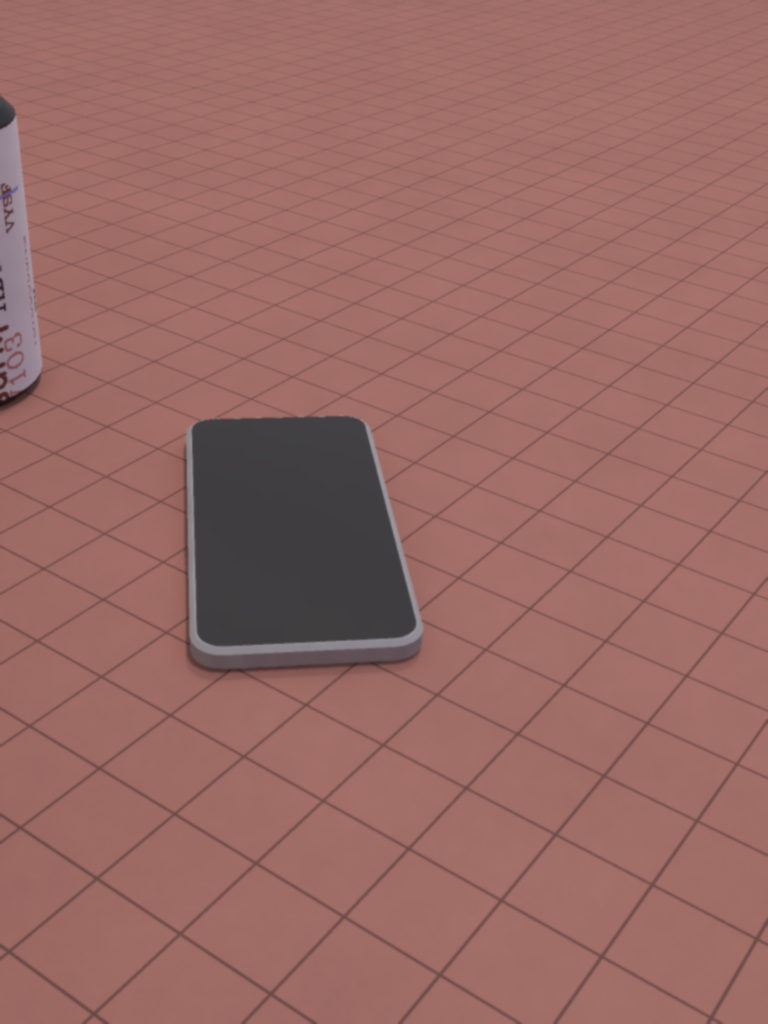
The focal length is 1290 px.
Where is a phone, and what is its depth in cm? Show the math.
Location: (293, 546)
Edges: (188, 545), (398, 537)
Size in the image = √((398 − 188)² + (545 − 537)²) = 210 px
True size ≈ 6.8 cm
Distance = focal length × true size / size in the image = 1290 × 6.8 / 210 = 41.8 cm
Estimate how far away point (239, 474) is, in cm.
45.0
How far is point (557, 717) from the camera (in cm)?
36.1
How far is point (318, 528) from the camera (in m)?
0.423
